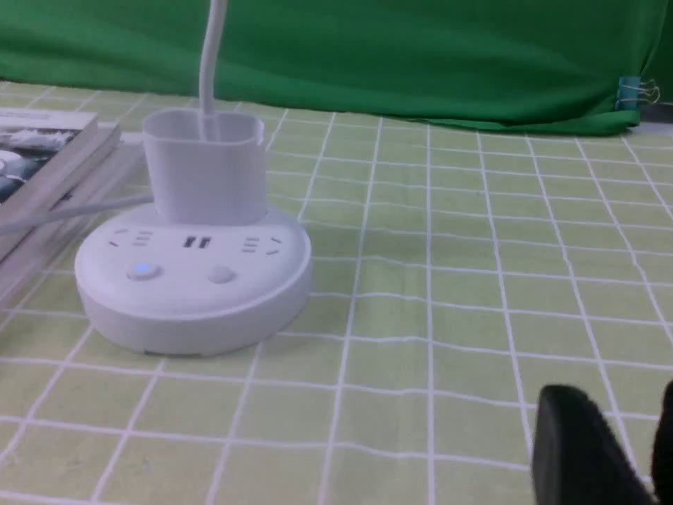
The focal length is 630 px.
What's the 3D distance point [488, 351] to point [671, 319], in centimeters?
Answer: 12.7 cm
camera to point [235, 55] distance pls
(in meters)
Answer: 0.640 m
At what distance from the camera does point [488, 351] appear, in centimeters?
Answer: 35.8 cm
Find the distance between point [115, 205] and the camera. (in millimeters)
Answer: 470 mm
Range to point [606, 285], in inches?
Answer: 16.3 in
